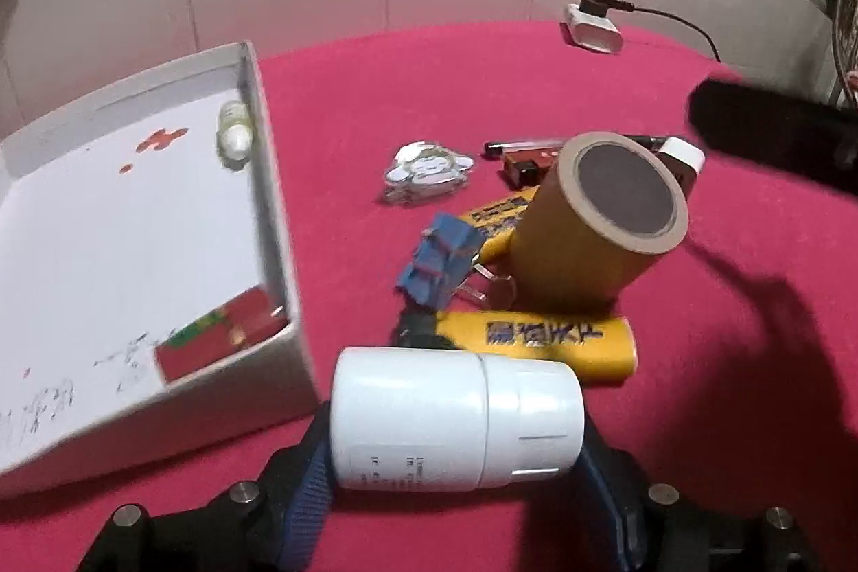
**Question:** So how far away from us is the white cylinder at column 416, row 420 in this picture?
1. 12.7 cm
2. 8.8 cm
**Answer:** 2

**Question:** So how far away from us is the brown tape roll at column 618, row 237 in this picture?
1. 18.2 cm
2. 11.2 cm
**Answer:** 2

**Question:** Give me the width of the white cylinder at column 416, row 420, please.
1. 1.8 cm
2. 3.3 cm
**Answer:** 2

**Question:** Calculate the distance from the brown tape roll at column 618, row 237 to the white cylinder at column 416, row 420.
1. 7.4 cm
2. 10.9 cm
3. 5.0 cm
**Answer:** 1

